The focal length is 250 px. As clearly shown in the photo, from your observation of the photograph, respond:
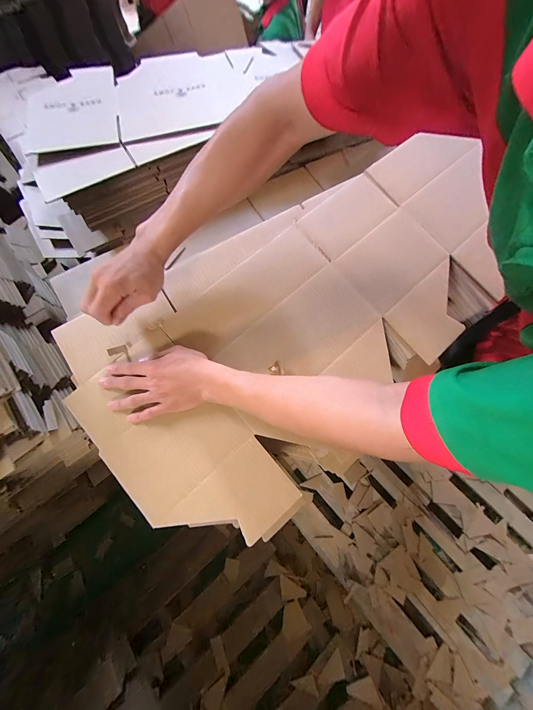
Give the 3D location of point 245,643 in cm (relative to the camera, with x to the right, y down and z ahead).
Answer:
(-8.3, 112.7, 95.6)

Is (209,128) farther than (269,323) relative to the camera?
Yes

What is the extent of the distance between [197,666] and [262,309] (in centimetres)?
145.6

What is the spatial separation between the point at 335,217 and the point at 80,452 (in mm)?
814

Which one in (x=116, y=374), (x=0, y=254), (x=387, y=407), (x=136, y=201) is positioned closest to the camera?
(x=387, y=407)

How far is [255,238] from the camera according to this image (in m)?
0.444

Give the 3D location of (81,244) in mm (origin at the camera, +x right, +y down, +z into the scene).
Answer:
(-411, -246, 546)

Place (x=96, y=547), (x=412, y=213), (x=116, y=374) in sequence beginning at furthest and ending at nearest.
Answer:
(x=96, y=547)
(x=412, y=213)
(x=116, y=374)

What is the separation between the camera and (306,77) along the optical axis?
0.800 feet

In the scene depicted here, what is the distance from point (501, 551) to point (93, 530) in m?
1.819

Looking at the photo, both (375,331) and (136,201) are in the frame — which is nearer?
(375,331)

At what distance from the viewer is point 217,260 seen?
17.02 inches

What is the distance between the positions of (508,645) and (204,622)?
3.769 feet

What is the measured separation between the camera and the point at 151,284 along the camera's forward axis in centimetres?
34.5

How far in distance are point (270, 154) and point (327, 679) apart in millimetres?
1643

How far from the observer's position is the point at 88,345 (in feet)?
1.331

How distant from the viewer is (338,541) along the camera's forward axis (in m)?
1.048

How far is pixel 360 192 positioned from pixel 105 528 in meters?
1.693

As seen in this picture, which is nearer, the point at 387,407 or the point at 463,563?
the point at 387,407

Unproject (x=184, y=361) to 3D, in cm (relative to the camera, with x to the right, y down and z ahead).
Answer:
(-12.0, 1.0, 36.0)

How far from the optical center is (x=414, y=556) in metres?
1.041

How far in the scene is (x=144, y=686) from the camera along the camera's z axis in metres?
0.879

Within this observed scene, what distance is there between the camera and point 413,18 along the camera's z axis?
18.5 cm
